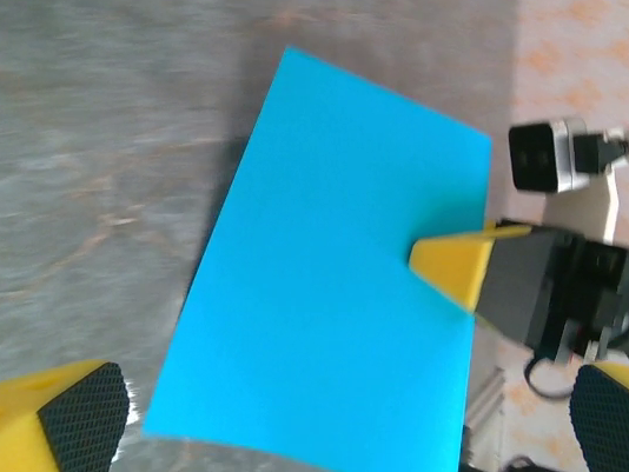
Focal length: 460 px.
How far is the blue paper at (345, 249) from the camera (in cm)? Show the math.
True span ≈ 18.8 cm
Edges: (299, 459), (381, 89)
Span in the image = √((381 − 299)² + (459 − 89)²) = 379 px
Depth = focal length × true span ÷ span in the image = 460 × 18.8 ÷ 379 = 22.8 cm
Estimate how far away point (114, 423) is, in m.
0.089
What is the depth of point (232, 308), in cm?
20.9
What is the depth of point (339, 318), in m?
0.220
